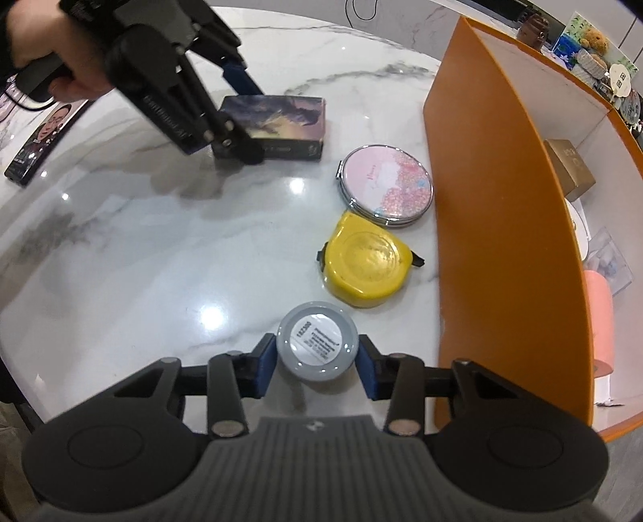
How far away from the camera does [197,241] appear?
0.668 feet

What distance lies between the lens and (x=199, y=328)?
0.596ft

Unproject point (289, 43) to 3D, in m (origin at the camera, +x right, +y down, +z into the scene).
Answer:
(-0.039, -0.299, 0.315)

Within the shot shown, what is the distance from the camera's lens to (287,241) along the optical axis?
209 mm

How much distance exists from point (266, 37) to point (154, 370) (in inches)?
16.81

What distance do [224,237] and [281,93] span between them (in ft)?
0.565

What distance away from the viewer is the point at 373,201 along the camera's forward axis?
0.209 m

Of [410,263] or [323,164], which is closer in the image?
[410,263]

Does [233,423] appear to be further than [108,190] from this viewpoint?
No

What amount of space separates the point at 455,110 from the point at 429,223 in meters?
0.089

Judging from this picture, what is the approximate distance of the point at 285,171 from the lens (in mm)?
231

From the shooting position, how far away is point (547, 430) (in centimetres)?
4.5

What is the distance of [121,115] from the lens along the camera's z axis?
0.253 meters

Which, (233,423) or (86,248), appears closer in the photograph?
(233,423)

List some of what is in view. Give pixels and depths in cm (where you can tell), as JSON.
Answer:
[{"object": "pink round compact mirror", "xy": [388, 185]}, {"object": "yellow tape measure", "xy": [366, 263], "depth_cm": 17.8}, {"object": "small grey-lidded jar", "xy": [318, 341], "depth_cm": 12.1}, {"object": "tan carton", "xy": [571, 169]}, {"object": "dark card box", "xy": [285, 126], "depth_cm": 21.1}, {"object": "orange box", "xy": [502, 201], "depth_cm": 12.2}]

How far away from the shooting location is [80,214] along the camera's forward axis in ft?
0.667

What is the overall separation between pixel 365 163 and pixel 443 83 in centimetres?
10.0

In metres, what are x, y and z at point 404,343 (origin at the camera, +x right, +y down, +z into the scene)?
(0.055, 0.048, 0.186)
